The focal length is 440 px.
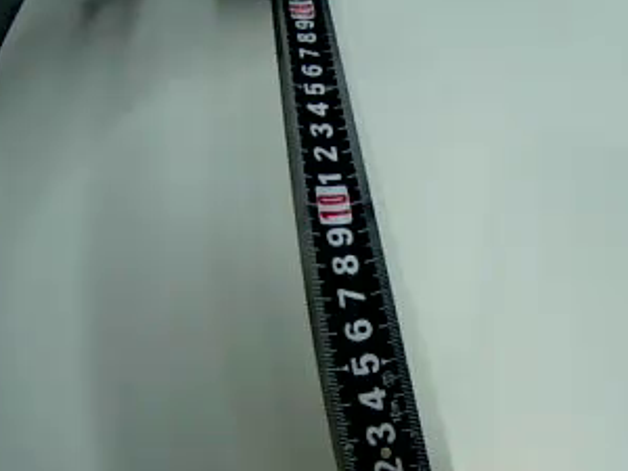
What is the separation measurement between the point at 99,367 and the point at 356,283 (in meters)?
0.10

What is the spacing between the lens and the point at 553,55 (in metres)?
0.16

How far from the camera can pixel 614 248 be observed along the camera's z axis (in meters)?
0.13

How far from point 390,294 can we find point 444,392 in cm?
3.7

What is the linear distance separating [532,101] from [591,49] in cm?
5.2

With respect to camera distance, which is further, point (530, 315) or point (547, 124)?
point (547, 124)

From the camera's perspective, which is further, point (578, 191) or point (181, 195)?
point (181, 195)

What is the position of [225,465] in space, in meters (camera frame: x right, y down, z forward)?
(-0.031, 0.072, 0.127)

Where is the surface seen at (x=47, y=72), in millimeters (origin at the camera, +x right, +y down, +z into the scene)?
(-161, -100, 218)

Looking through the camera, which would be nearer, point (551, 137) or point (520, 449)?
point (520, 449)

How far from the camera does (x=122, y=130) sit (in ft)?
0.60

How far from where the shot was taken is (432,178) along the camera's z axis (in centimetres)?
15.0

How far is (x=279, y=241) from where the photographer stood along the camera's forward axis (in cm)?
15.1

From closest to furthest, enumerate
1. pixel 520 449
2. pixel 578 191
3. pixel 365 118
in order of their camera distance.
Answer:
1. pixel 520 449
2. pixel 578 191
3. pixel 365 118

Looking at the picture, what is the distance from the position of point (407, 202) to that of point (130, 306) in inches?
4.16

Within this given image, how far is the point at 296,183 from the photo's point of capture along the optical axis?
5.30 inches

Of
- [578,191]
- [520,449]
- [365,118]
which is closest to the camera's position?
[520,449]

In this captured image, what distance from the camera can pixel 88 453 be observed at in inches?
5.37

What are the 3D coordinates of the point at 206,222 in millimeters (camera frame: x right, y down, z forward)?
(-39, -5, 159)

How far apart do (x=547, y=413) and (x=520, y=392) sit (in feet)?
0.04

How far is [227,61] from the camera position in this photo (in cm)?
18.7

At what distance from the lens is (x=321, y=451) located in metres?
0.12

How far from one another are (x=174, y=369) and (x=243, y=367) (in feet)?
0.08
